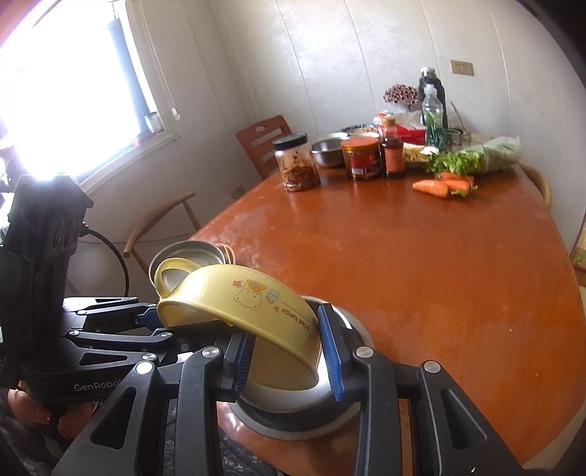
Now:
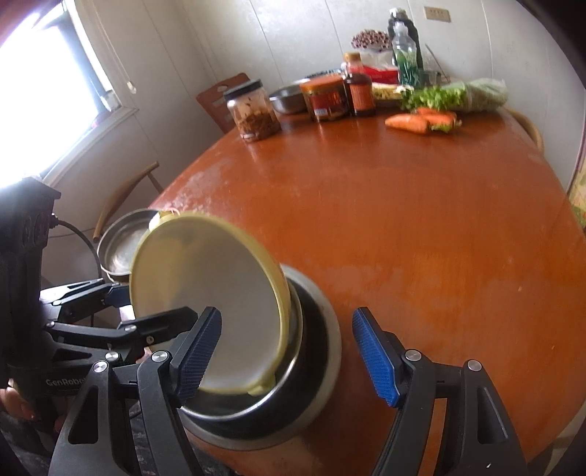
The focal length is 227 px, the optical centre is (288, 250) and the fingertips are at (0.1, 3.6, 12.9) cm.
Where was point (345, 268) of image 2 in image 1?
[377, 311]
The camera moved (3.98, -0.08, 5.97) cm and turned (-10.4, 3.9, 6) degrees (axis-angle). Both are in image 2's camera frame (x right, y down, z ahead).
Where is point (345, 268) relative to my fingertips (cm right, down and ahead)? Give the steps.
Same point in image 1: (377, 311)
Lens distortion: too large to triangulate
Depth ≈ 20.9 cm
Right of the camera ≈ 5.4 cm
Down from the camera ≈ 1.7 cm
From the fingertips = (right, down, depth) - fingertips = (5.4, 1.7, 20.9) - (0.1, 3.6, 12.9) = (5.3, -1.9, 8.0) cm
Is that point where the fingertips would close? no
